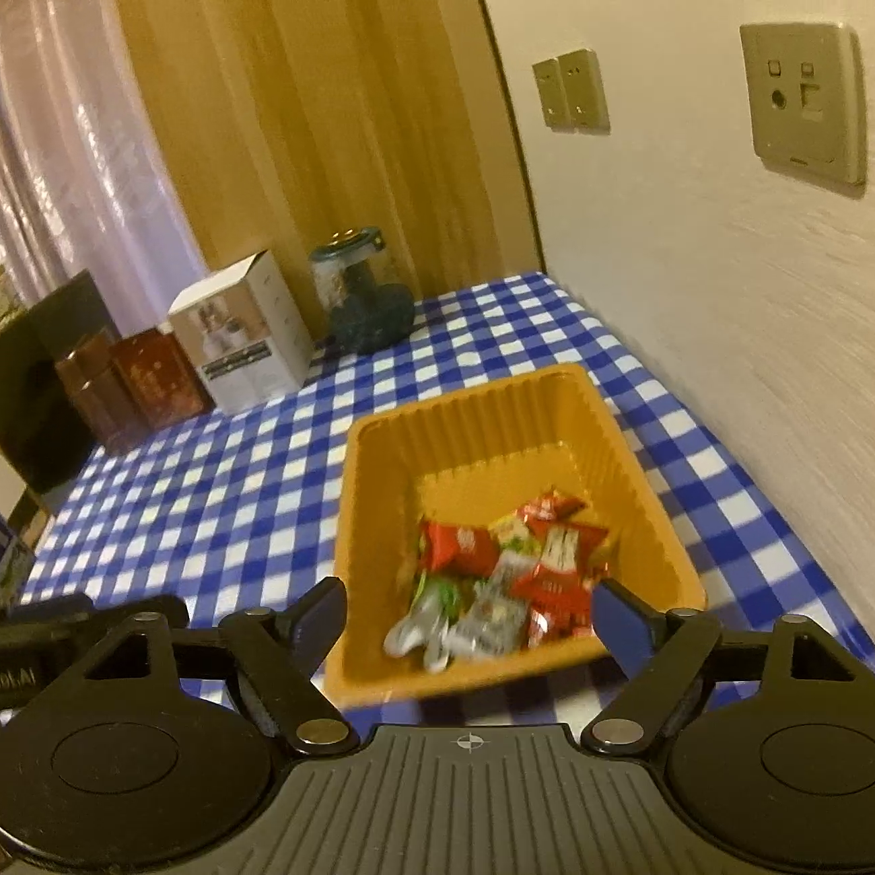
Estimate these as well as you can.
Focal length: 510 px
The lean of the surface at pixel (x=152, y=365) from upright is 1°.
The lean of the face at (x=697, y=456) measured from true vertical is 90°.
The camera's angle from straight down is 54°.
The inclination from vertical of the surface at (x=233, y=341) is 0°.
